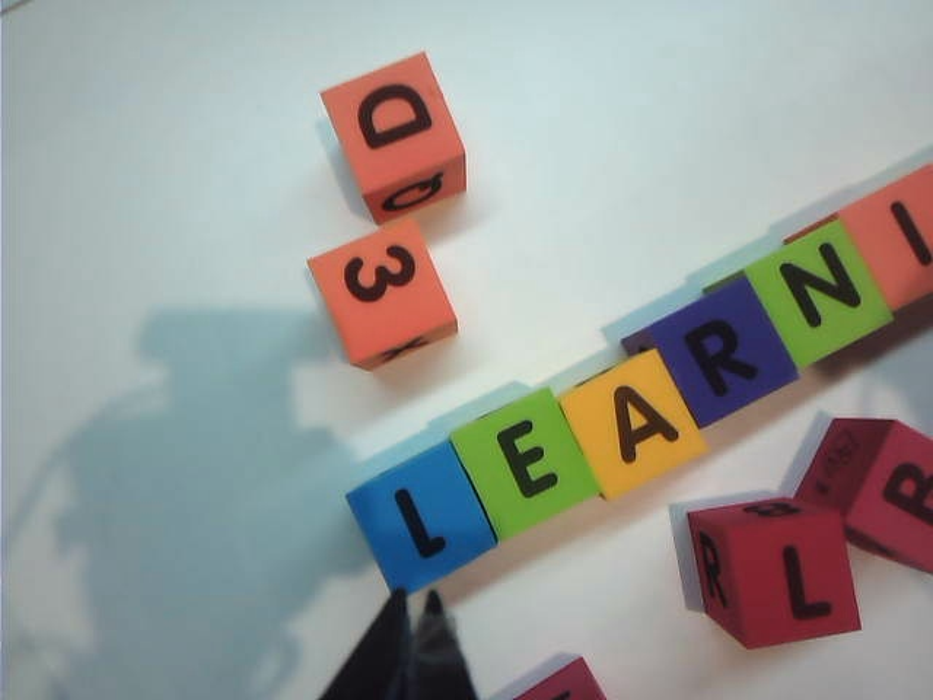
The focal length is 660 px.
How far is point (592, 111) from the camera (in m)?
0.349
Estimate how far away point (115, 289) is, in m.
0.339
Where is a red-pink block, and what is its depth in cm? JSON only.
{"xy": [869, 473], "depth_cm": 28.7}
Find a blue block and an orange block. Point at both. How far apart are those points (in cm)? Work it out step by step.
Blue block: at (419, 514), depth ≈ 28.2 cm
Orange block: at (381, 288), depth ≈ 28.9 cm
Difference across the image ≈ 9.9 cm
Depth difference = 28.9 - 28.2 = 0.7 cm
Straight-line distance = sqrt(difference across the image^2 + depth difference^2) = sqrt(9.9^2 + 0.7^2) = 9.9 cm
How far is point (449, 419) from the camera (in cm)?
33.6
